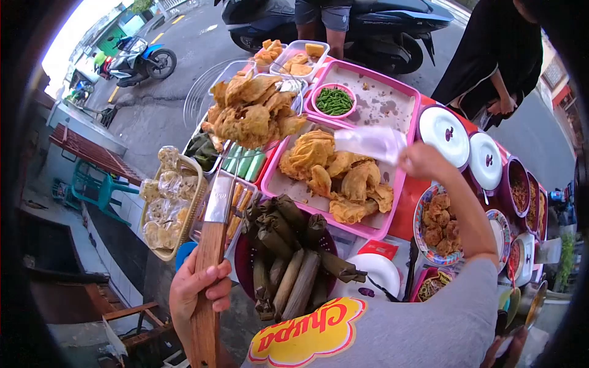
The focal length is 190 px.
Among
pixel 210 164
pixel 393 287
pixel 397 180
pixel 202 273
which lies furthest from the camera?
pixel 210 164

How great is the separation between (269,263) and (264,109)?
1.125 feet

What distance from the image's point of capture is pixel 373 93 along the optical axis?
56.9 cm

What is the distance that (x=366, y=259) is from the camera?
430mm

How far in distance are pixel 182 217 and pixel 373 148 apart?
1.825 feet

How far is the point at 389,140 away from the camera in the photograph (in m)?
0.414

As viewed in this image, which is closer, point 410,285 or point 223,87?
point 223,87

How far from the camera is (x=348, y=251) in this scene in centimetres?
47.4

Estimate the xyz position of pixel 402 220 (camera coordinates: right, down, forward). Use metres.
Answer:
(0.296, 0.087, 0.493)

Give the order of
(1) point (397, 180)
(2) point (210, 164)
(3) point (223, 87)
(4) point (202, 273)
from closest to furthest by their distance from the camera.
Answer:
(4) point (202, 273) → (3) point (223, 87) → (1) point (397, 180) → (2) point (210, 164)

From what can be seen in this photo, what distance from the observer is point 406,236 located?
1.517 ft

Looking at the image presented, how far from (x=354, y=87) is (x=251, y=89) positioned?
426mm

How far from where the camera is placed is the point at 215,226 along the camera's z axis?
0.230 meters

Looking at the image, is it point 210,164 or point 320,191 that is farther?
point 210,164

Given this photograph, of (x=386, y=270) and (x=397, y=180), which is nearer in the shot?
(x=386, y=270)

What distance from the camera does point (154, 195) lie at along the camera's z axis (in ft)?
1.696

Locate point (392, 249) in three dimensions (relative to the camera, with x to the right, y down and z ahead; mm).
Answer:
(241, 155, 444)

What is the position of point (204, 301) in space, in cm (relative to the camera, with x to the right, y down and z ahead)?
(-11.1, 12.7, 16.7)

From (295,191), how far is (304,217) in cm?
13.9

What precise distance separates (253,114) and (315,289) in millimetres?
357

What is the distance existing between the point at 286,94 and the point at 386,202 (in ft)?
1.164

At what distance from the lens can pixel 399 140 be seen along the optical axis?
1.375 ft

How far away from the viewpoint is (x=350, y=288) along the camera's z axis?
41.9cm
